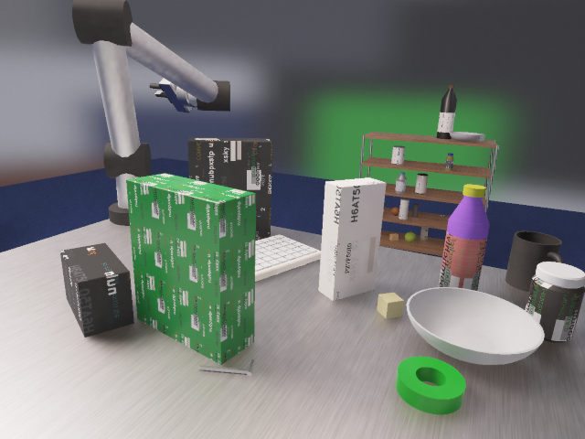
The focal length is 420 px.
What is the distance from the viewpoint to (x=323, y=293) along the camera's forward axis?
668 mm

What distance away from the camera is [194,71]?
99.1 centimetres

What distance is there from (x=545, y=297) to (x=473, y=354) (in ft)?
0.527

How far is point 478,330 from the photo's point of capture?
0.575 m

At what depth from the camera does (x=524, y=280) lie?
70.5 cm

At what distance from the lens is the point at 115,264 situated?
1.838 feet

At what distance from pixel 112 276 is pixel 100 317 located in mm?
56

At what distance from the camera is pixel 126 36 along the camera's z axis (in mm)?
773

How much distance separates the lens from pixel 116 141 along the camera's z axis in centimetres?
89.5

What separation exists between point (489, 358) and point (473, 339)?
0.091 metres

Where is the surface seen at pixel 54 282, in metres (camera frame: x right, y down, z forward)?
(-0.384, 0.101, 0.673)

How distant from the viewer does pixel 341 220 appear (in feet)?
2.003

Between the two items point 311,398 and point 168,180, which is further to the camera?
point 168,180

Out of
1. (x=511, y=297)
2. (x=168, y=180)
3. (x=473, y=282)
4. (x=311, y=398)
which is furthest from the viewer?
(x=511, y=297)

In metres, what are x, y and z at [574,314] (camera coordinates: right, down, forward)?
(0.367, 0.123, 0.544)

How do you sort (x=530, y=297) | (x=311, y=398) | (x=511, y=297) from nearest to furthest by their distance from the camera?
(x=311, y=398), (x=530, y=297), (x=511, y=297)

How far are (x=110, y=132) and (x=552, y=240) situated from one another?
88.2 cm

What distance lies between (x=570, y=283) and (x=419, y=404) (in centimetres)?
26.9

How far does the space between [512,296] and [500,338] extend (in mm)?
160

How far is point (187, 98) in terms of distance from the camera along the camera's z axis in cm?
114.2

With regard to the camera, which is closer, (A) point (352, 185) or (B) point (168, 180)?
(B) point (168, 180)

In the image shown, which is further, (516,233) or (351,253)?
(516,233)

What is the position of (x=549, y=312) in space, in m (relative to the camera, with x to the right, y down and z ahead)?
(0.338, 0.122, 0.548)
